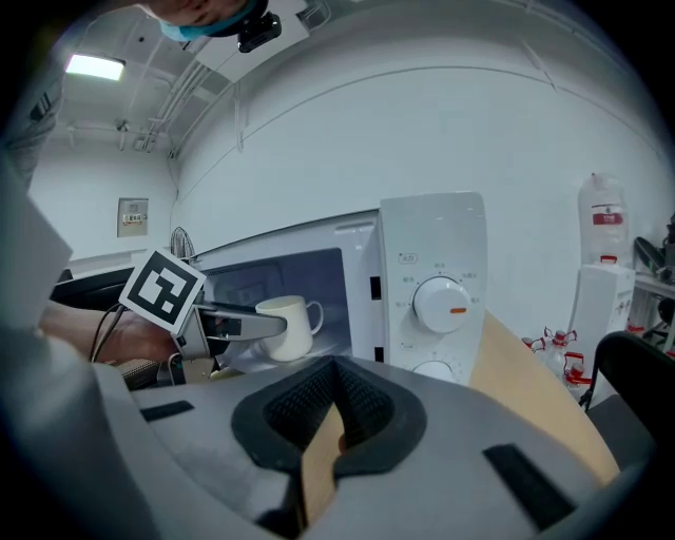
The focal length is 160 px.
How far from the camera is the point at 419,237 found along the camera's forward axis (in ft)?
0.338

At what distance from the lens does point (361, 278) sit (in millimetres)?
153

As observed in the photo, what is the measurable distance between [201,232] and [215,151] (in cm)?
86.2

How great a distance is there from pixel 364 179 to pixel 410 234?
80.9cm

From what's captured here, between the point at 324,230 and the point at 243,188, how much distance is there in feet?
4.360

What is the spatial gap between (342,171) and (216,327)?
911 millimetres

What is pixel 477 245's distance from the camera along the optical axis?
0.299 feet

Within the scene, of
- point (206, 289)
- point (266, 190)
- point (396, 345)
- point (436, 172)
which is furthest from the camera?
point (266, 190)

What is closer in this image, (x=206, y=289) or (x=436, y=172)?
(x=206, y=289)

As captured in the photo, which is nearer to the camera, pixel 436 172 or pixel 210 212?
pixel 436 172

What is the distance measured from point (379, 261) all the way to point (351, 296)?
0.046m

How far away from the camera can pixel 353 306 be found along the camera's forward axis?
16.1 cm

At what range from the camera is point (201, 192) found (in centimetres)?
130.0

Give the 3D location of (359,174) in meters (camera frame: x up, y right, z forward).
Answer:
(0.520, 0.114, 0.768)

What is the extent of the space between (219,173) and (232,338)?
172.8 centimetres

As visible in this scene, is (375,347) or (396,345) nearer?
(396,345)

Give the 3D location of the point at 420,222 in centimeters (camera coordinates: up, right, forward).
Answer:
(3.5, 5.7, 10.1)

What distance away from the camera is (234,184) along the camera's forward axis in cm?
109.9

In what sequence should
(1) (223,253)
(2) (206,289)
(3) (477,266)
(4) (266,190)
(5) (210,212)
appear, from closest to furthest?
(3) (477,266)
(1) (223,253)
(2) (206,289)
(4) (266,190)
(5) (210,212)

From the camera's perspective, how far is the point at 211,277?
0.263 meters

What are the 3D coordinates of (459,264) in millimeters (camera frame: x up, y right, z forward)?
(6, 86, 97)

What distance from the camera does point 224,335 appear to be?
0.149 m

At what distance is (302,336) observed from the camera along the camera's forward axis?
0.764 ft
